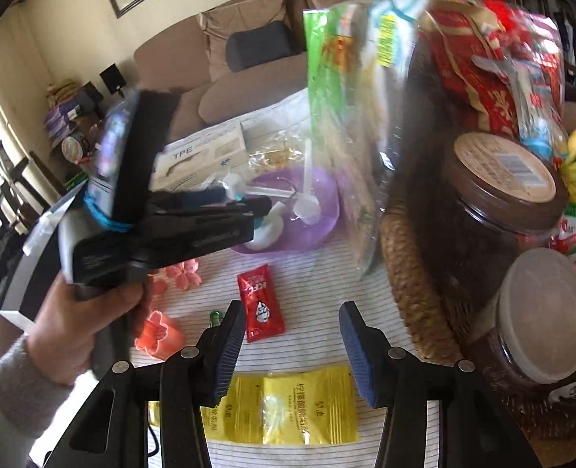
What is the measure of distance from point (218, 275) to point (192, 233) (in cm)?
13.7

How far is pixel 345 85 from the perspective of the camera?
0.618 feet

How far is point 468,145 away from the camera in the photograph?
0.12 m

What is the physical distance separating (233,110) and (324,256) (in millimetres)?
924

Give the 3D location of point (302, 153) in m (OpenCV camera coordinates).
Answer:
(0.020, -0.113, 0.332)

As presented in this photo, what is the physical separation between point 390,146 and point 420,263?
0.07 m

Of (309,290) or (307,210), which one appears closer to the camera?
(309,290)

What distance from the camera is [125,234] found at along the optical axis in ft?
0.36

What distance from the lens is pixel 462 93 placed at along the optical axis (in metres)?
0.15

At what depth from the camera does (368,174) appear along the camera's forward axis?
0.551ft

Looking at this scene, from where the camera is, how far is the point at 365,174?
0.18m

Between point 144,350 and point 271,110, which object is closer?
point 144,350

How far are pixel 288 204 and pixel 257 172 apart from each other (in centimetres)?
9.9

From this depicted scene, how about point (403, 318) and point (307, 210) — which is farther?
point (307, 210)

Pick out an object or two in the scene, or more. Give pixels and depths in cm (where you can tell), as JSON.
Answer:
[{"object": "green carabiner", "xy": [215, 315]}, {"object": "wicker tray", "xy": [420, 295], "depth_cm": 11.0}, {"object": "yellow packet", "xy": [289, 410], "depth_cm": 14.3}, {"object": "red ketchup sachet", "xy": [261, 302], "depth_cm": 21.8}]

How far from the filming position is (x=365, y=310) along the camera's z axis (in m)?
0.19

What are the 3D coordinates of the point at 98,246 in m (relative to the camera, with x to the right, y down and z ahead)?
(-0.098, 0.006, 0.098)

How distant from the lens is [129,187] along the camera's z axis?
0.359 feet
